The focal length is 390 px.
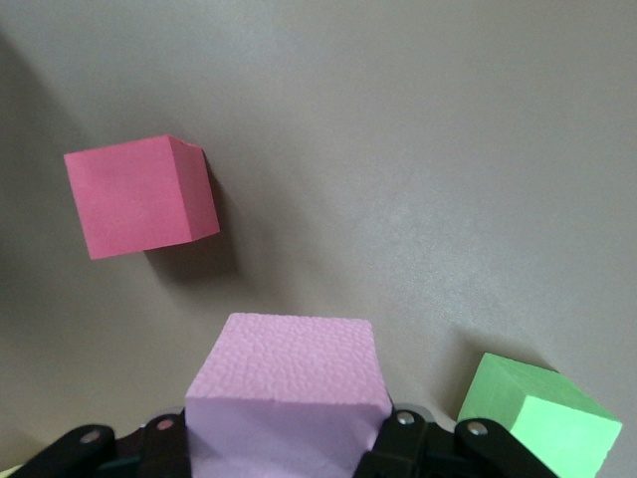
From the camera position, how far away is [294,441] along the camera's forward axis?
0.388ft

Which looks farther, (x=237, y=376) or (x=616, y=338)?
(x=616, y=338)

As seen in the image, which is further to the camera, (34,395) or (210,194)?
(34,395)

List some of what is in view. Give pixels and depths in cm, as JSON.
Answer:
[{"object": "pale pink cube", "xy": [289, 390], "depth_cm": 12.1}]

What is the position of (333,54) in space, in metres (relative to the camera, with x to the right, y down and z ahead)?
(0.009, -0.124, 0.254)

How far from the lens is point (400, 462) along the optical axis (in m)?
0.087

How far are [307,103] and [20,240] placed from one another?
0.226 m

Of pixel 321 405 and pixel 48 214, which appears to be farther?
pixel 48 214

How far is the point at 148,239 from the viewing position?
21.2 cm

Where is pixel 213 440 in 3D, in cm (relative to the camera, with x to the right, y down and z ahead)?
(-3.3, 6.2, 11.9)

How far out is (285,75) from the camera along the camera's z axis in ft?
0.841

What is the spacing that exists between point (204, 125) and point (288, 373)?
0.192 meters

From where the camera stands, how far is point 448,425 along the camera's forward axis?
28.8 cm

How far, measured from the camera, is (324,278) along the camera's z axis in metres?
0.274

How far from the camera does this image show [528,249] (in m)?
0.270

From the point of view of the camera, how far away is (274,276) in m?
0.274

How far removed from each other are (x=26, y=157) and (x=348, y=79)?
0.229 m

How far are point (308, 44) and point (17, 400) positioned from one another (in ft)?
1.101
